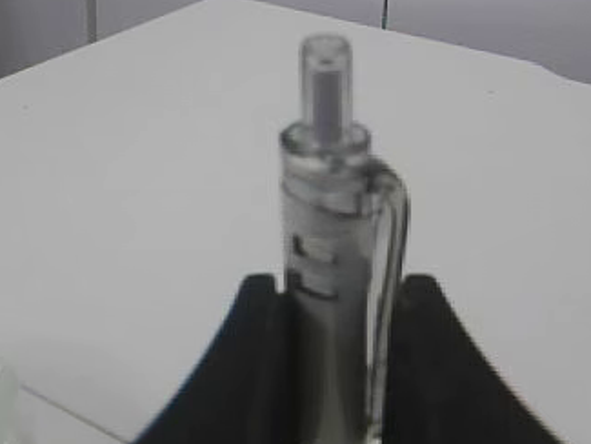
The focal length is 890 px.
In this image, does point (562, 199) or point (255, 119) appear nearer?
point (562, 199)

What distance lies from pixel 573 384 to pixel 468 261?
124 mm

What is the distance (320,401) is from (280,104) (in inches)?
27.51

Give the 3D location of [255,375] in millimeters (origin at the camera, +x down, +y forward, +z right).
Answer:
(15, 92, -4)

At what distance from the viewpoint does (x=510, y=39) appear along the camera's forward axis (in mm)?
985

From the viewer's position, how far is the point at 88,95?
32.36 inches

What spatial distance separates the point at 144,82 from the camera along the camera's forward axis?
2.787 ft

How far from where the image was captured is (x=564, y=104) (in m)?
0.816

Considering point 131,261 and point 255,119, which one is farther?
point 255,119

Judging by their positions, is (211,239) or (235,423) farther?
(211,239)

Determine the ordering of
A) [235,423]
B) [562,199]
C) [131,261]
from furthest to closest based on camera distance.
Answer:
[562,199], [131,261], [235,423]

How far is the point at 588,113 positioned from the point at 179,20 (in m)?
0.474

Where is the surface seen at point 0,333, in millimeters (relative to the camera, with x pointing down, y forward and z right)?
(61, 525, -165)

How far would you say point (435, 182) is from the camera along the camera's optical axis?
68.6 centimetres

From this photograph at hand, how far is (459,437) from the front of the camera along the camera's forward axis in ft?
0.263

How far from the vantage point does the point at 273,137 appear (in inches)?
29.57

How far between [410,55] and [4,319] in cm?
53.3

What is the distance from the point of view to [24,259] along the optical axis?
590 millimetres

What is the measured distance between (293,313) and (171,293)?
45.8 cm

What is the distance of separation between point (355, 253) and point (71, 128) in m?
0.685

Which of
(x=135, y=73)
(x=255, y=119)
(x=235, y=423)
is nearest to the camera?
(x=235, y=423)

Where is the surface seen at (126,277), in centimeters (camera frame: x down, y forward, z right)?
(3.4, 57.3, -10.5)

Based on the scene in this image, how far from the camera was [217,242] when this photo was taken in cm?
61.0
